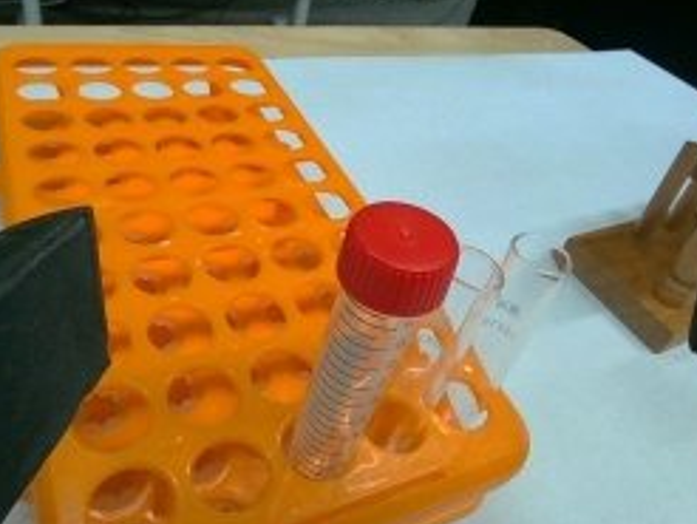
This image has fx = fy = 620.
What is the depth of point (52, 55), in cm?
27.5
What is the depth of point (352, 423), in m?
0.135
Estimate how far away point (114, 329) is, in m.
0.170
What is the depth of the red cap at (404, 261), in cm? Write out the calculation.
True size ~ 1.9 cm
Edge pixels: (343, 241), (450, 277)
Apparent size = sqrt((450 - 343)**2 + (277 - 241)**2) = 113 px
Depth = focal length * true size / apparent size = 620 * 1.9 / 113 = 10.4 cm
